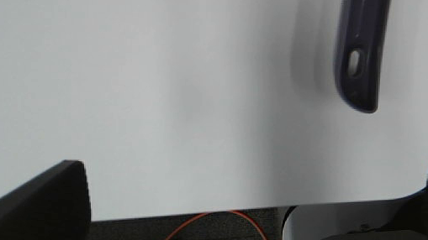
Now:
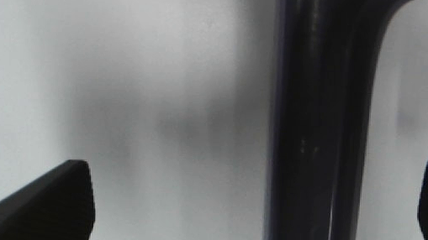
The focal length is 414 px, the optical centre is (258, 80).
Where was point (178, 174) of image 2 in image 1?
[276, 4]
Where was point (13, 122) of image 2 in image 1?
out of view
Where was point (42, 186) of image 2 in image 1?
on the gripper
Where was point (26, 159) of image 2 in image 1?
out of view
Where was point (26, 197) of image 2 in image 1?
on the gripper
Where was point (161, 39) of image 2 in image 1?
out of view
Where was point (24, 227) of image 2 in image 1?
on the gripper
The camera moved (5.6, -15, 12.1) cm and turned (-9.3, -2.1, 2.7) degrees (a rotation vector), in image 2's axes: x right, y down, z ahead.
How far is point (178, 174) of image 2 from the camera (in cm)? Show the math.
Match in image 1: (276, 4)
Lens distortion: small
Corrected for the turn = (276, 4) rotated by (9.3, 2.1, -2.7) degrees = (287, -70)
Shift in y = -70 - 174 = -244 px
Pixels from centre = -70 - 80 = -150 px
Depth = (focal length · move down - pixels from centre · move ahead) / shift = (414 · (-15) - (-150) · 12.1) / (-244) = (-6210 - (-1815)) / (-244) = -4395 / (-244) = 18.0 cm
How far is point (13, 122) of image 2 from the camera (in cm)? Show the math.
Match in image 1: out of view, so can't triangulate
Depth ≈ 17.7 cm
